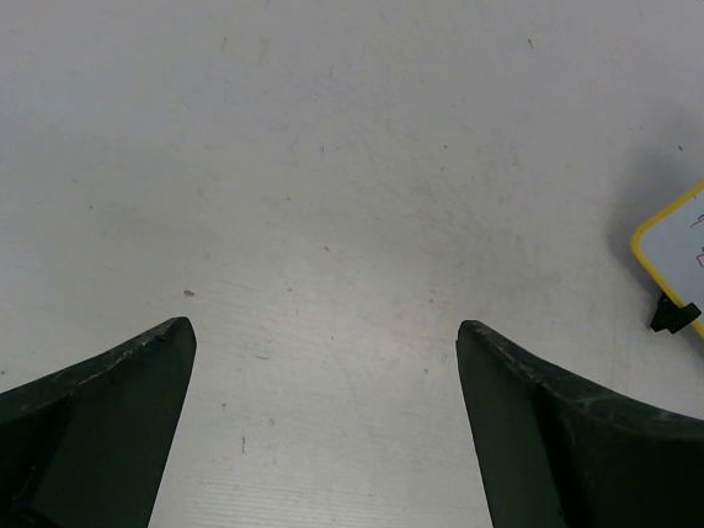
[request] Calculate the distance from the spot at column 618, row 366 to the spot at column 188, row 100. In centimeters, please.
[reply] Close to 43.0 cm.
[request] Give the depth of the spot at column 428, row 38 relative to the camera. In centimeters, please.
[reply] Depth: 44.4 cm.
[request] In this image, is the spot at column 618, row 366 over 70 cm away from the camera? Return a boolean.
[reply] False
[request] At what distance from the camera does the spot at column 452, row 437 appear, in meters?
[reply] Depth: 0.371 m.
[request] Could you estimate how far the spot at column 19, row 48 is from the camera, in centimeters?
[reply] 32.3 cm.
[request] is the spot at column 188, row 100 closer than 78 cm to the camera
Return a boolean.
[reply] True
